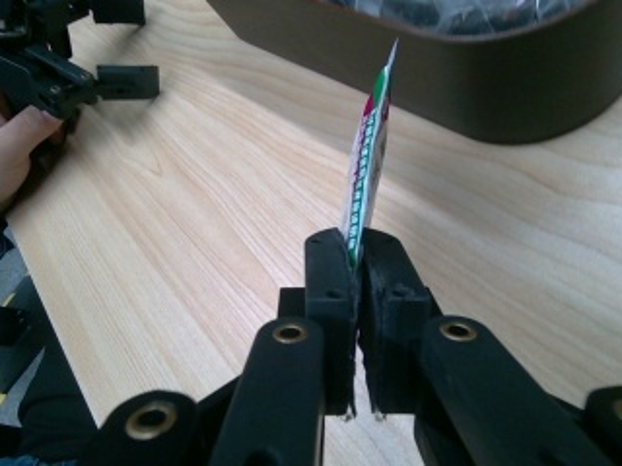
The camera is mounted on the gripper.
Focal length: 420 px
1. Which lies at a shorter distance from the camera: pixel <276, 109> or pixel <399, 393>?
Pixel <399, 393> is the nearer one.
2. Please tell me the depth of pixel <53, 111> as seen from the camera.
27.1 cm or so.
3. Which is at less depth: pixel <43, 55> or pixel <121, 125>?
That would be pixel <43, 55>.
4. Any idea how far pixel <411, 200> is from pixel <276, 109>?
roughly 10.5 cm
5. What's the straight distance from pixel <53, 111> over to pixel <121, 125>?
It comes to 5.7 cm.
